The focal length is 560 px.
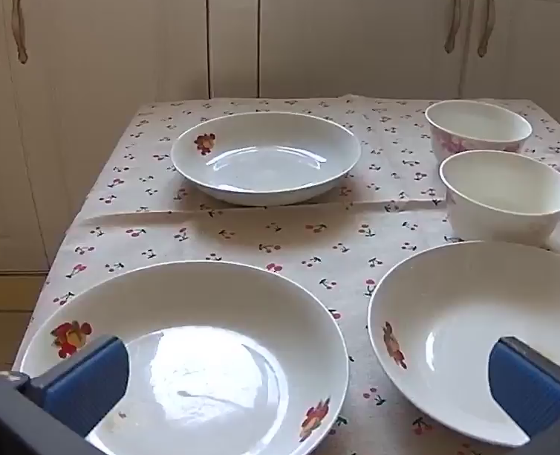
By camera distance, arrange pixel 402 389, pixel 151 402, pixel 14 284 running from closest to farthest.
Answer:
pixel 402 389 < pixel 151 402 < pixel 14 284

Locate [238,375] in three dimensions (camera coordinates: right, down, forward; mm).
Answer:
(-25, 85, 311)

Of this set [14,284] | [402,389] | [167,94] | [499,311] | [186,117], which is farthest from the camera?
[14,284]

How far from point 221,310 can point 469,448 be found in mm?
173

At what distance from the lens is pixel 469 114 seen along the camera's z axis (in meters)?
0.566

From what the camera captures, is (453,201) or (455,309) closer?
(455,309)

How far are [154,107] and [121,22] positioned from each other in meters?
0.273

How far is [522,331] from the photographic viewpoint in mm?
332

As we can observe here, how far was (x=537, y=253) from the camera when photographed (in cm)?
36.2

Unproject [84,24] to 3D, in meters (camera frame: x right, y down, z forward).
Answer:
(-0.340, -0.344, 0.865)

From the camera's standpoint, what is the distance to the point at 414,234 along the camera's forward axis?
442 millimetres

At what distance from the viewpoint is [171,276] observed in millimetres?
358

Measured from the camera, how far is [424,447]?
0.268 m

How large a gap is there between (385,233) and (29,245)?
2.916 ft

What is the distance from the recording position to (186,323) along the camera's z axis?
0.347m

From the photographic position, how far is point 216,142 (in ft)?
1.865

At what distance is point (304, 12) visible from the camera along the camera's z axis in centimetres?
88.8

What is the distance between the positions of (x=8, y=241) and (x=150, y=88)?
0.464 meters

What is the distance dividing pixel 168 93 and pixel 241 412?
759 millimetres

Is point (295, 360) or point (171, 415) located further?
point (295, 360)

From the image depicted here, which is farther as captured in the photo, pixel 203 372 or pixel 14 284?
pixel 14 284

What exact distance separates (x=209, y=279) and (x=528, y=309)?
0.215 m

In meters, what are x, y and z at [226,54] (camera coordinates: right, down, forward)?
(-0.093, -0.295, 0.918)
